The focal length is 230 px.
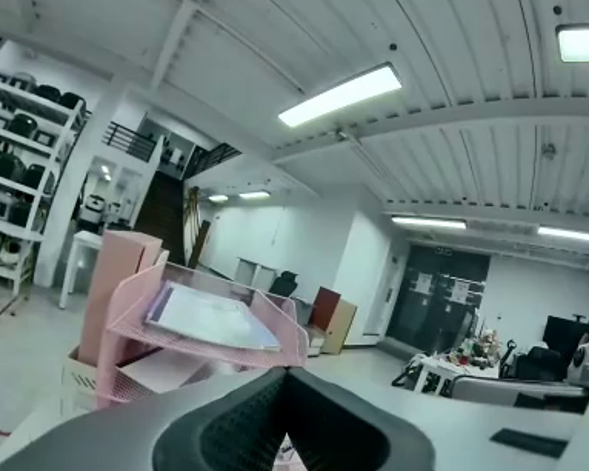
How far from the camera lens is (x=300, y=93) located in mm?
2237

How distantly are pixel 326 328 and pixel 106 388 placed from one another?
3.306 m

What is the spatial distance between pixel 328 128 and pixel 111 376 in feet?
9.732

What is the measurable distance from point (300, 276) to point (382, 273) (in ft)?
5.488

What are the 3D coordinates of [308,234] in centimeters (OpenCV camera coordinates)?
(25.3, -1.6, 421.0)

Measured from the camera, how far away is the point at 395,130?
209.1cm

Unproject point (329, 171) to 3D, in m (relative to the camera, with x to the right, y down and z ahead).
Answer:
(0.583, -1.054, 3.757)

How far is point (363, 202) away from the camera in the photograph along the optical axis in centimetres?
381.5

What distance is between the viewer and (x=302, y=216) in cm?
447.2

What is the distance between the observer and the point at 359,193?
375.3 cm

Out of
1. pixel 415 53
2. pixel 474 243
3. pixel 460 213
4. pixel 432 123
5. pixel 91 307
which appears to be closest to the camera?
pixel 91 307

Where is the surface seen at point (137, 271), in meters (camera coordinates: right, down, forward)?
(-0.210, 0.046, 0.271)

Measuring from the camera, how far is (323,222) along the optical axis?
407.2cm

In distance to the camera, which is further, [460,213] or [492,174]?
[460,213]

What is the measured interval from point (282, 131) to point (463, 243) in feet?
13.110

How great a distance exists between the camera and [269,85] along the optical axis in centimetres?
224.0

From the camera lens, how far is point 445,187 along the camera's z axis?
2.931 m

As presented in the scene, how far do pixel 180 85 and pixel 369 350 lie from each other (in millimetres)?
5277

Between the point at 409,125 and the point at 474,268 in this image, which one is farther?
the point at 474,268

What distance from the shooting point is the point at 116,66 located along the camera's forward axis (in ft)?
6.653

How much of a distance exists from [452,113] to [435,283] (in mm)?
3847

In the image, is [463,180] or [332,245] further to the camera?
[332,245]

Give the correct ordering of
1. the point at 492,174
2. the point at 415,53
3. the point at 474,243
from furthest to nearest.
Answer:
the point at 474,243
the point at 492,174
the point at 415,53
